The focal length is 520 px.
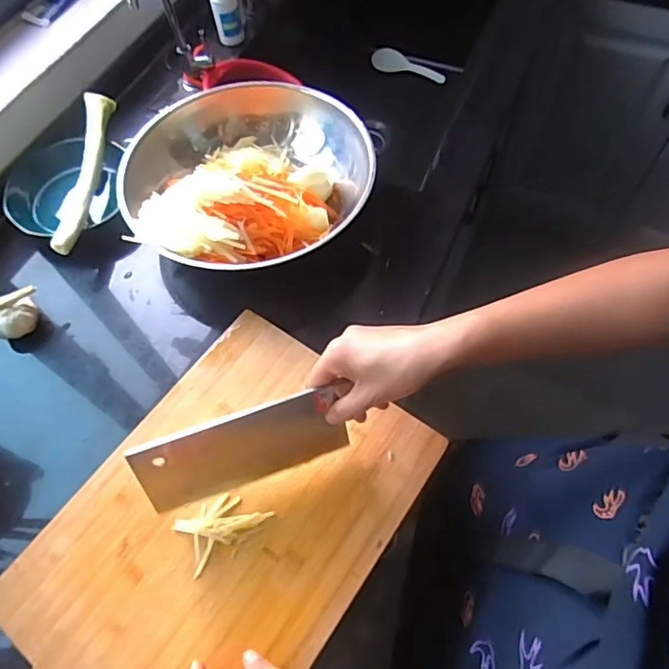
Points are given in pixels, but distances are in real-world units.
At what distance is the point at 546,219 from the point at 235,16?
0.846 m

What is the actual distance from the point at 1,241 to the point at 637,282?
766 mm

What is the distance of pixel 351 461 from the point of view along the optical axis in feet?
1.642

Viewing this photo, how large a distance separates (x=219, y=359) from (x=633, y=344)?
1.299ft

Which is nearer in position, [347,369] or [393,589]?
[347,369]

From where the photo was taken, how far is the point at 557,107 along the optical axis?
3.634ft

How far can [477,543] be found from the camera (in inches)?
20.98

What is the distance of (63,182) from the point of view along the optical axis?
2.449ft

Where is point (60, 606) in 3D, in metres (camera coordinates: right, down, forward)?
(-0.242, 0.242, 0.458)

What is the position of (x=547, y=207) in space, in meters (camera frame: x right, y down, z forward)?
(0.522, -0.305, 1.269)

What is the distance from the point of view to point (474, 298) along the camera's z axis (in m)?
1.235

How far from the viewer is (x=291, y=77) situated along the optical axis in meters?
0.874

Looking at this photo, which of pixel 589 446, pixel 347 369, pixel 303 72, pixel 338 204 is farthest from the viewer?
pixel 303 72

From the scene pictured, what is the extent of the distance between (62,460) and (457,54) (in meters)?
1.098

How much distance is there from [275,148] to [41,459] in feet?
1.860

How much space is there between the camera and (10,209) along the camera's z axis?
0.657 m

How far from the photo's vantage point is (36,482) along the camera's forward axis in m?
0.768

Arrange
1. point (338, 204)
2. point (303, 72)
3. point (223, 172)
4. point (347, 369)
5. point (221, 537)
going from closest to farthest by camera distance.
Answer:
point (347, 369) → point (221, 537) → point (223, 172) → point (338, 204) → point (303, 72)

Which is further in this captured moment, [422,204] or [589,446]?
[422,204]

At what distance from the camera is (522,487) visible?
20.43 inches

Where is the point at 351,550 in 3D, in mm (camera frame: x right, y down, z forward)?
(15, 197, 467)

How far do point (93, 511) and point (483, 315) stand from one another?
40.4 cm
